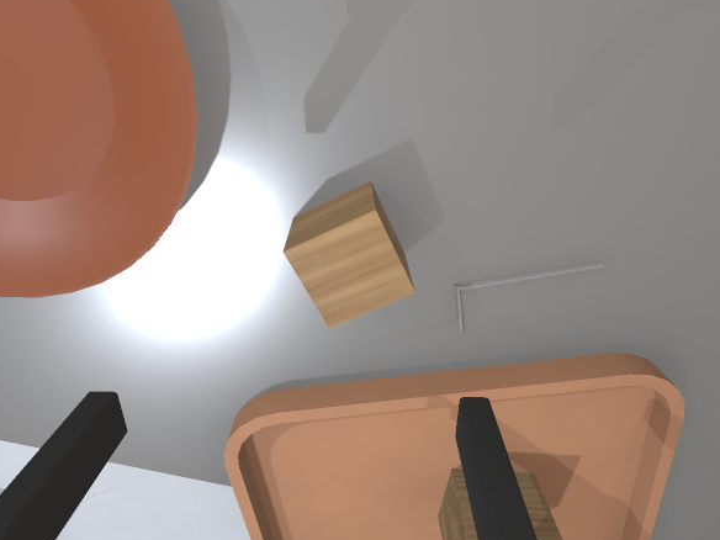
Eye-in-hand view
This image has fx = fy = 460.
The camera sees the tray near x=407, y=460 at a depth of 27 centimeters.
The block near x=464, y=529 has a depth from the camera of 24 centimeters.
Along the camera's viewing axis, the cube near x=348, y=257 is 17 centimeters out.
